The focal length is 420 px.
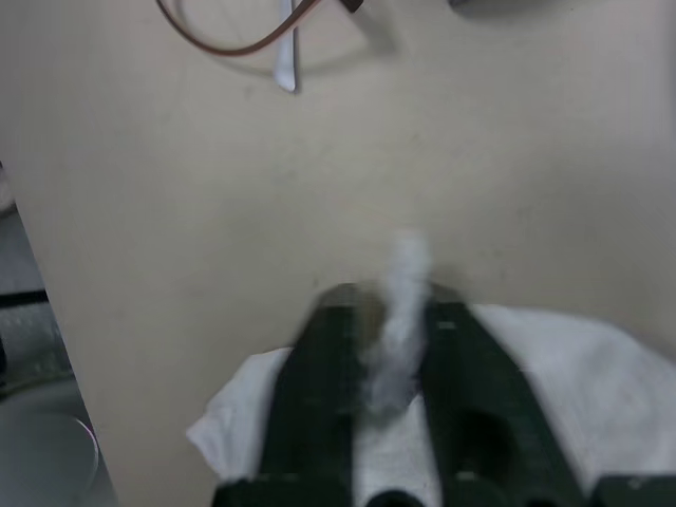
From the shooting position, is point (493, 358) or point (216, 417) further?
point (216, 417)

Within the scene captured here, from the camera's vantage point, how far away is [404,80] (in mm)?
113

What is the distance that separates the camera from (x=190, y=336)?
123mm

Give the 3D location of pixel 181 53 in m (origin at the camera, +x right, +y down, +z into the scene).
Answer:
(-0.046, -0.060, 0.124)

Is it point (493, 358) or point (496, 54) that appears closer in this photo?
point (493, 358)

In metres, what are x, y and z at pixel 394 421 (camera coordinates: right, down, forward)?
(0.014, 0.039, 0.096)

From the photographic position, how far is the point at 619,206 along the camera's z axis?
0.105 meters

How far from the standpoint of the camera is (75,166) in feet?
0.412

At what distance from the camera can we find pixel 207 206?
0.123 m

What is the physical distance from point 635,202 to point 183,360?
130 millimetres

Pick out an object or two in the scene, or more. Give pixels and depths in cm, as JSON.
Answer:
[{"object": "crumpled white tissue", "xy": [592, 380], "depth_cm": 8.9}]

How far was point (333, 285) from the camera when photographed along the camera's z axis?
4.55 inches

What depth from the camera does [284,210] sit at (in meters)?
0.119

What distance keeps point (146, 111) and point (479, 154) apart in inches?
3.85

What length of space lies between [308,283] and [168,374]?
5.1cm

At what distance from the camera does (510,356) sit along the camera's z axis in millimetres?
75

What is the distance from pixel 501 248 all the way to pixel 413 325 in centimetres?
4.0
